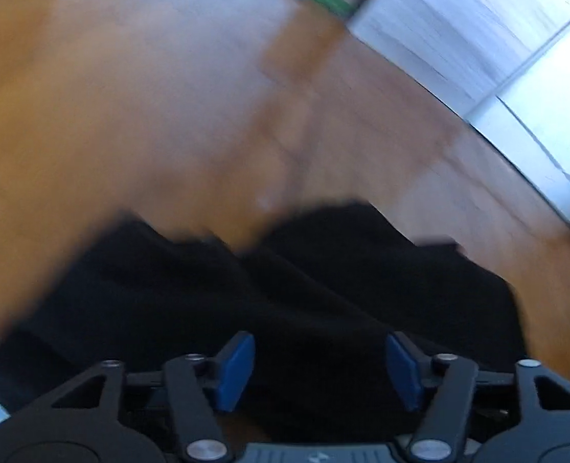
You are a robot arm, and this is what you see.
sensor-to-pixel (483, 389) distance = 8.2 cm
range to pixel (528, 444) = 5.2 cm
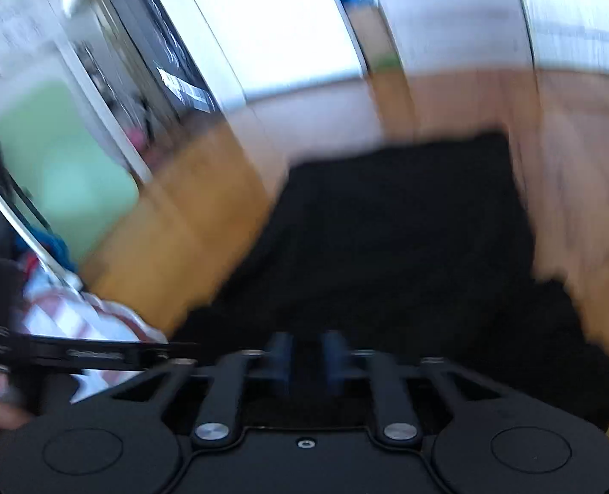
sensor-to-pixel (439, 261) distance = 31.1 cm
range to pixel (526, 249) = 27.7 cm
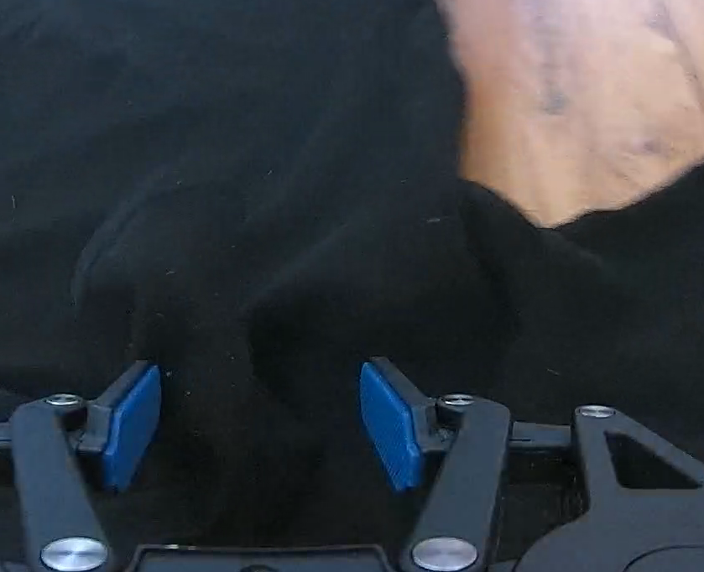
sensor-to-pixel (642, 139) distance = 26.9 cm
range to pixel (47, 553) = 5.5 cm
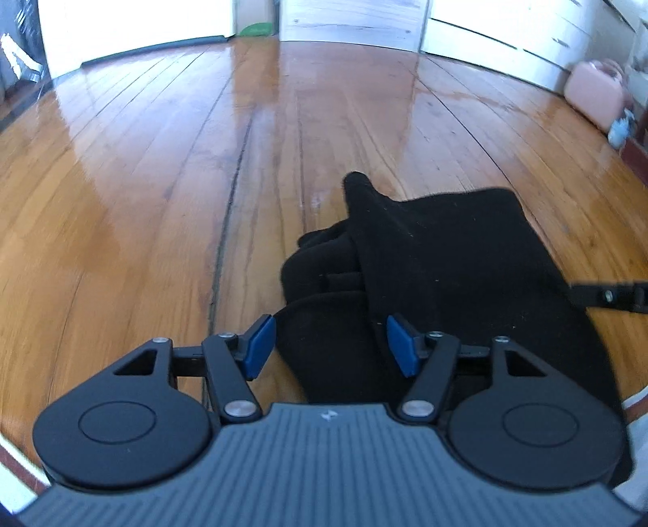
sensor-to-pixel (128, 365) distance = 6.2 cm
range to pixel (474, 294) = 16.7 cm
